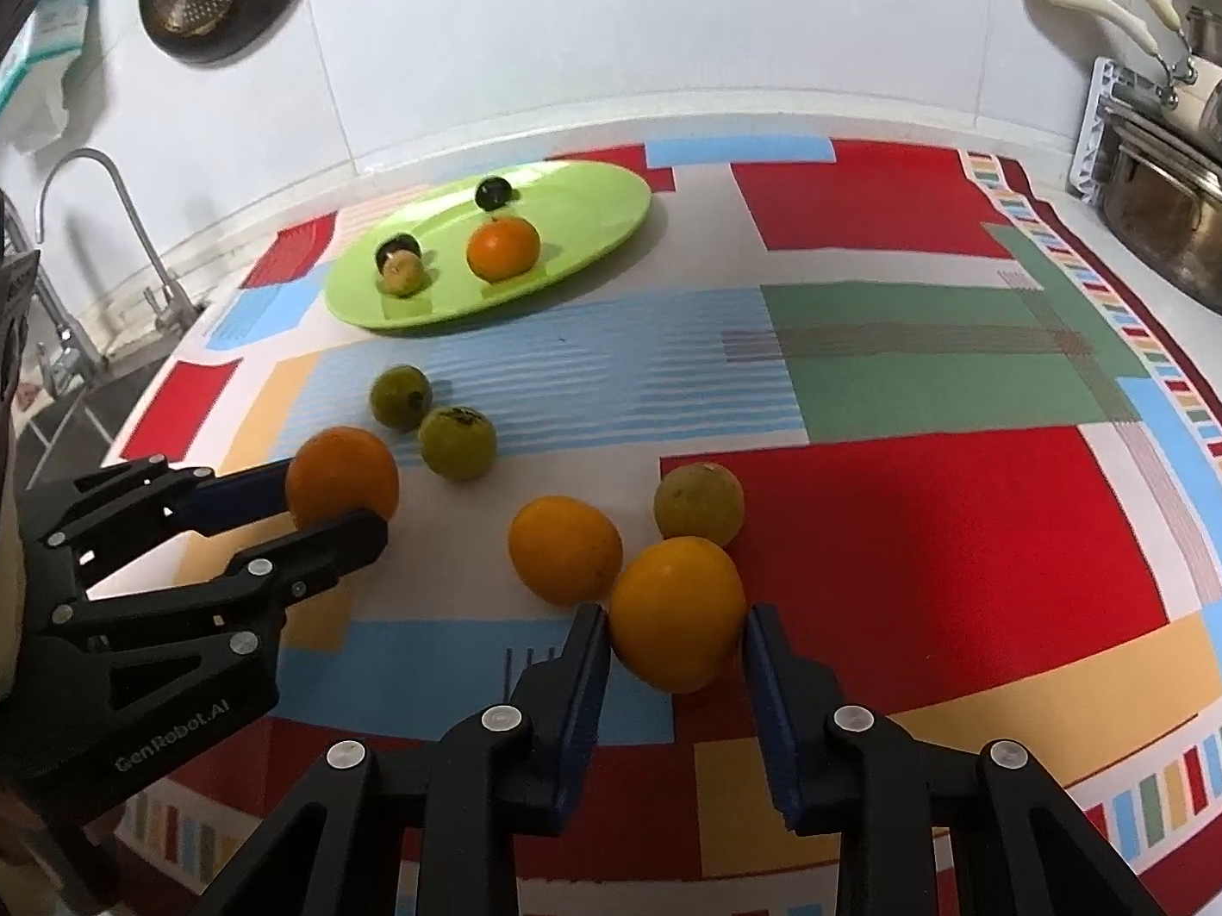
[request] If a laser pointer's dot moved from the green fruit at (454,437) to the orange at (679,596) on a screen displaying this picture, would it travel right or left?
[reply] right
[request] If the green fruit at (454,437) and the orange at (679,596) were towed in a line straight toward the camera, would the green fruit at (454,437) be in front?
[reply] no
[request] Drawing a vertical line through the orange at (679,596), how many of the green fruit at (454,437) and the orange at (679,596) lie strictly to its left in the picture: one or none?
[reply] one
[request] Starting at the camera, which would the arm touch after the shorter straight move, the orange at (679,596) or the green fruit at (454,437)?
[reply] the orange
